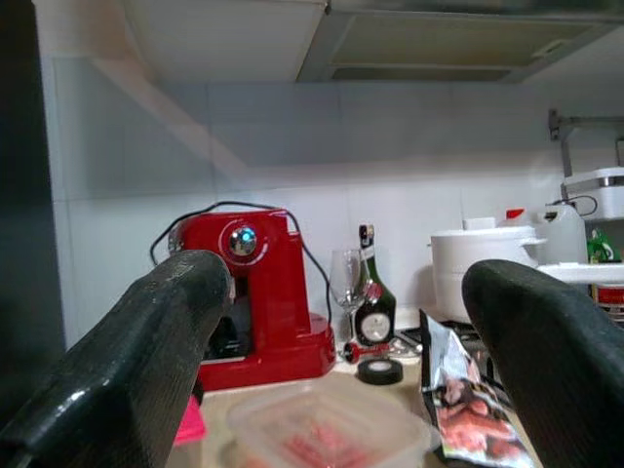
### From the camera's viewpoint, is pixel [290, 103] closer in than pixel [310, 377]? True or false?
False

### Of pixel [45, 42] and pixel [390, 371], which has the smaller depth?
Pixel [390, 371]

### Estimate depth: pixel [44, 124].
74.8cm

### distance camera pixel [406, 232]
90.9cm

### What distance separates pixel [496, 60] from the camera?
85.8cm

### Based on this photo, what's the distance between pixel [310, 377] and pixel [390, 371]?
13.1cm

